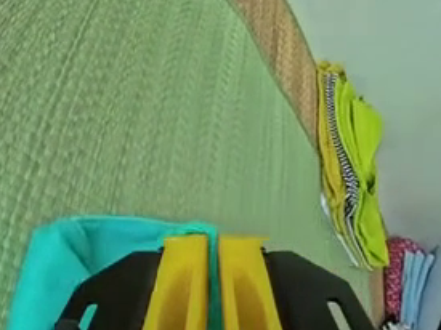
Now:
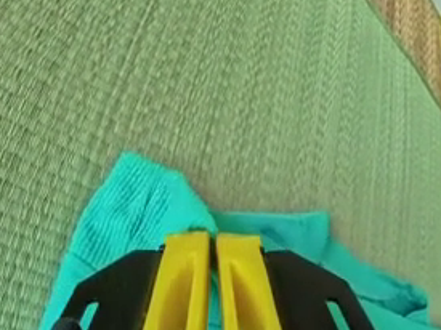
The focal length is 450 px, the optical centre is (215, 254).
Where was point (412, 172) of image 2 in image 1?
[287, 199]
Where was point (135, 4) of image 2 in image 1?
[72, 23]
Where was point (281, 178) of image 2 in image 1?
[181, 193]
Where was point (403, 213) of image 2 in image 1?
[279, 235]
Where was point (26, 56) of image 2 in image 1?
out of view
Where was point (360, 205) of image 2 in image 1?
[243, 224]
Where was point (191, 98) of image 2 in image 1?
[112, 114]
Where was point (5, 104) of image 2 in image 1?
out of view
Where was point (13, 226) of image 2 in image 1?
out of view
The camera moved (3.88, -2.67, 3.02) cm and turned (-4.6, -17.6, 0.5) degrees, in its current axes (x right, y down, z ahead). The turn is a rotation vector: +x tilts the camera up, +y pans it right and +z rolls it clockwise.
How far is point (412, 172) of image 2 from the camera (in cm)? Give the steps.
In image 1: (287, 199)
Lens distortion: too large to triangulate
Depth ~ 58.1 cm
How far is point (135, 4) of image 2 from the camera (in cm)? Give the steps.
In image 1: (72, 23)
Lens distortion: too large to triangulate
Depth ~ 26.9 cm
